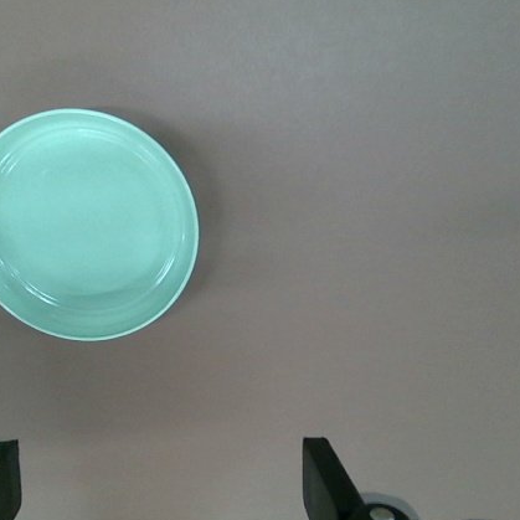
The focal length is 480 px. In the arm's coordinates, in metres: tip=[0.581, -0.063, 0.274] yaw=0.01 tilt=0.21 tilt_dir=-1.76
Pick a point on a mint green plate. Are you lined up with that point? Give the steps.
Mint green plate: at (80, 225)
Going straight down, the gripper lands at: (188, 248)
Offset right in the image ~ -0.096 m
Offset up in the image ~ 0.015 m
Image right, in the arm's axes = (cos(yaw), sin(yaw)) = (cos(0.01), sin(0.01)) = (1.000, 0.010)
Image up, in the arm's axes = (-sin(yaw), cos(yaw)) = (-0.010, 1.000)
Move = offset right * image right + offset up * image up = -0.096 * (1.000, 0.010) + 0.015 * (-0.010, 1.000) = (-0.096, 0.014) m
Goal = tip + move = (0.581, -0.063) + (-0.096, 0.014) = (0.485, -0.049) m
Length of the move = sqrt((-0.096)**2 + 0.014**2) = 0.097 m
Lined up (within 0.02 m)? 0.097 >= 0.02, so no
